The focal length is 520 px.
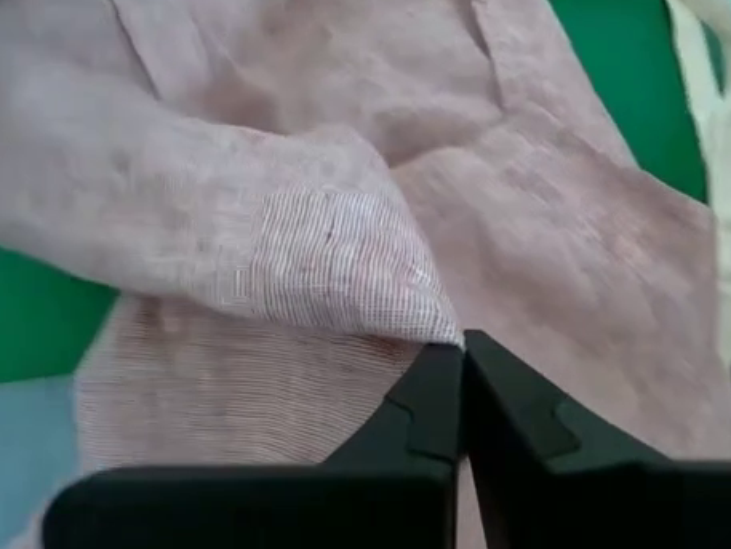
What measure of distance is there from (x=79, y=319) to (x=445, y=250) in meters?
0.166

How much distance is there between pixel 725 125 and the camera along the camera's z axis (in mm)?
302

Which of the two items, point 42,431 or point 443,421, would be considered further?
point 42,431

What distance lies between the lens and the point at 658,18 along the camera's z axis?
332 millimetres

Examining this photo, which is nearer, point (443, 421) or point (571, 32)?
point (443, 421)

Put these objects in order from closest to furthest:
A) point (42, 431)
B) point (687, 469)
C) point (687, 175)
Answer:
point (687, 469), point (42, 431), point (687, 175)

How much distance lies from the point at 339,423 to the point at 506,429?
10.2 cm

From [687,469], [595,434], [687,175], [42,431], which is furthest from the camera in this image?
[687,175]

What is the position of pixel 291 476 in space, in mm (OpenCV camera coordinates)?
(-5, 14, 36)

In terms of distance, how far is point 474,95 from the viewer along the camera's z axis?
0.873ft

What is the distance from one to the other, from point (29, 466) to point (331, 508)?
8.96 inches

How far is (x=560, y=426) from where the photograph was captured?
65mm

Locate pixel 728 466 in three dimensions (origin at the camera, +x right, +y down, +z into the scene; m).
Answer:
(0.025, 0.013, 0.034)

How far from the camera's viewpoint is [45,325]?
0.235 metres

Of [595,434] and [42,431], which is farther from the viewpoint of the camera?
[42,431]

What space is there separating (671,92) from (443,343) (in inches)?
12.03

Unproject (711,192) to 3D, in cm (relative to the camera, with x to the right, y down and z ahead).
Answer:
(20.6, -4.9, 29.6)

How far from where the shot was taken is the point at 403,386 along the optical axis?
8.0 cm

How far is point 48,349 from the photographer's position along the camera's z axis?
0.232 m

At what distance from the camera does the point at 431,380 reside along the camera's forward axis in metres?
0.082

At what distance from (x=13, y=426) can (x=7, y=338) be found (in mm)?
38

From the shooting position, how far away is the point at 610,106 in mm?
305

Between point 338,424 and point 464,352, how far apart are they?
3.19 inches
